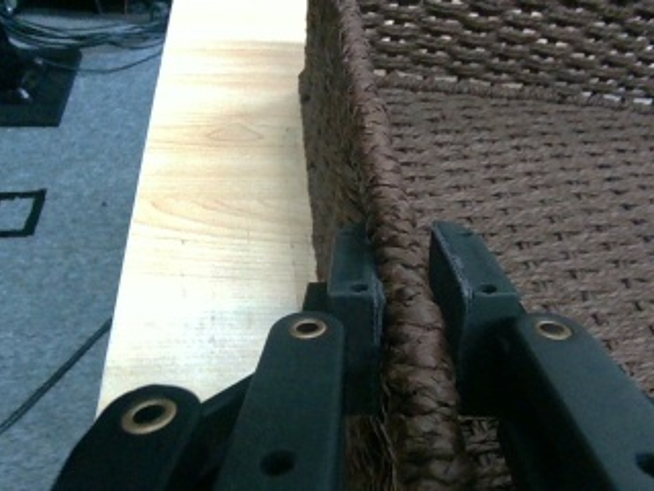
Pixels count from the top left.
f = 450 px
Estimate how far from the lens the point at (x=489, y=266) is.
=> around 8.3 cm
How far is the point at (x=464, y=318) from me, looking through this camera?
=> around 7.6 cm
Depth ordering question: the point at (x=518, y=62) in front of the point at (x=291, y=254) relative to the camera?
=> no
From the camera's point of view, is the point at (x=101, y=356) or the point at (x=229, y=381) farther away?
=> the point at (x=101, y=356)
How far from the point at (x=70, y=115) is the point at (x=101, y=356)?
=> around 65.2 cm
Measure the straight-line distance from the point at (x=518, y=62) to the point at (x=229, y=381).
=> around 25.6 cm
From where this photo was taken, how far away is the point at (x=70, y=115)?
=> around 112.5 cm
